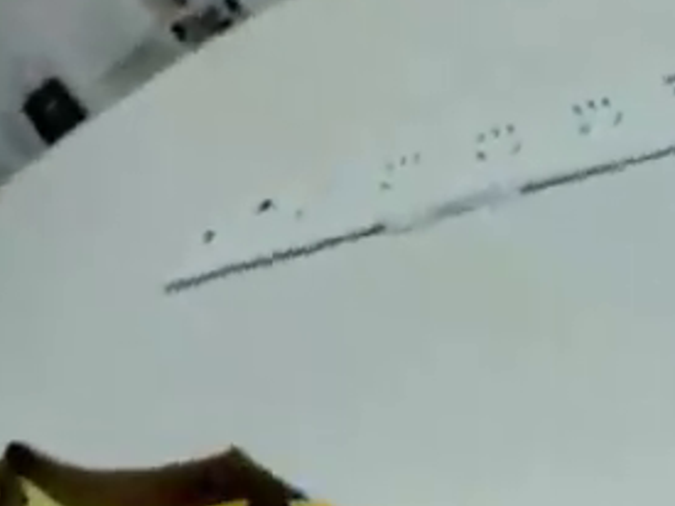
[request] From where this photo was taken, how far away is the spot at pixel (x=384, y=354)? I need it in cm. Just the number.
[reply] 15.5
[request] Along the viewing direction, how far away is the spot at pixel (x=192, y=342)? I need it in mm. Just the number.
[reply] 209
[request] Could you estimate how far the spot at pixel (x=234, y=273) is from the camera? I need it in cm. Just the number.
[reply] 23.3
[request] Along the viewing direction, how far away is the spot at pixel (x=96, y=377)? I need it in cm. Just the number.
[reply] 22.8
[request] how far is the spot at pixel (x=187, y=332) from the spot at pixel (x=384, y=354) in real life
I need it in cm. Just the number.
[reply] 9.9
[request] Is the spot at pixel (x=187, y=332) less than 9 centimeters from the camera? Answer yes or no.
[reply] No.
